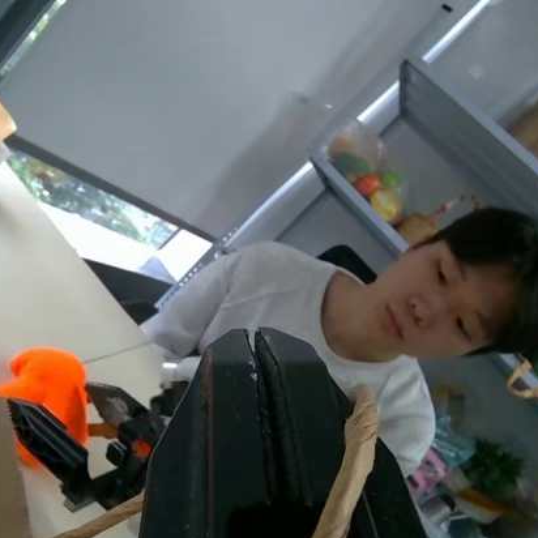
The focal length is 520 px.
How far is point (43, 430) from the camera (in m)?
0.31
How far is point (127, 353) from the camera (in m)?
0.64
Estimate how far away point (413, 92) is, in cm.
151.5
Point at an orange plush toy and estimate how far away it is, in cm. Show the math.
Location: (50, 378)
Opposite edges: (9, 364), (87, 404)
Size in pixels = √((87 − 9)² + (404 − 364)²) = 88 px
Real size ≈ 6.7 cm
Depth = focal length × real size / size in pixels = 520 × 6.7 / 88 = 39.6 cm
